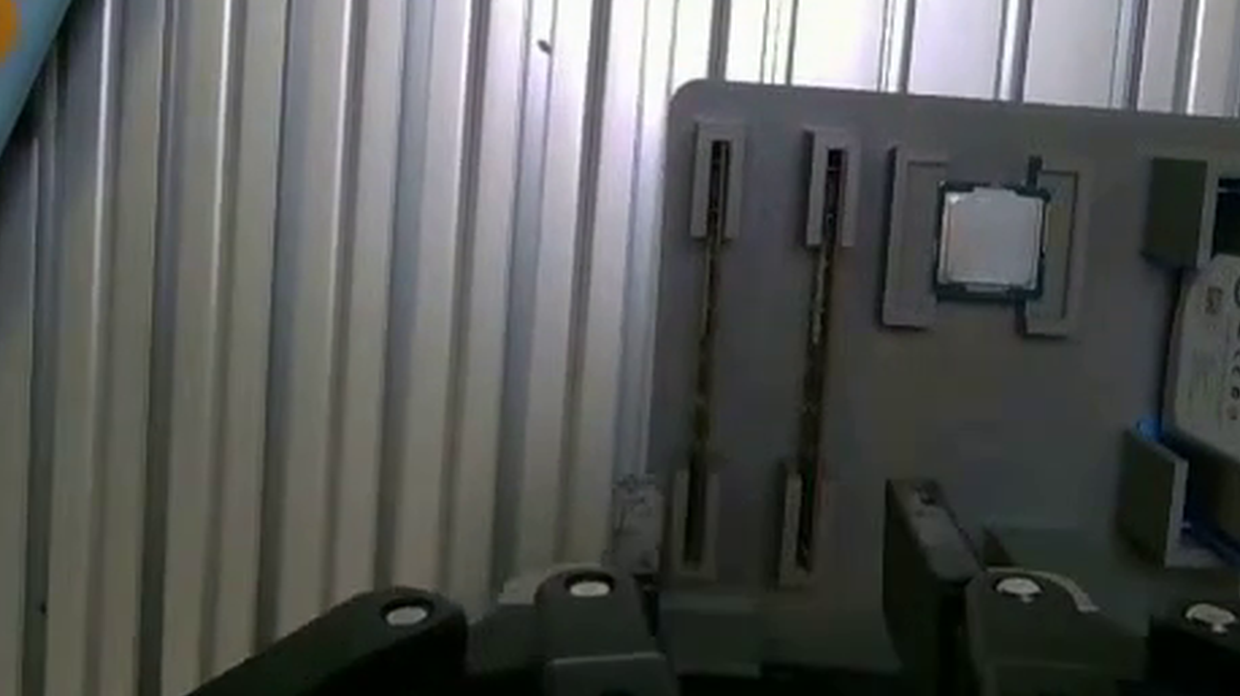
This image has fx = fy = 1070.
In order to be centred horizontally, the grey tray near (1022, 450) would have to be shifted to the left.
direction to move the processor chip to reach the ram, left or right: left
Along the image's vertical axis, the processor chip is displaced from the grey tray near (1022, 450) in this direction: up.
Along the image's vertical axis, the grey tray near (1022, 450) is displaced from the ram in this direction: down.
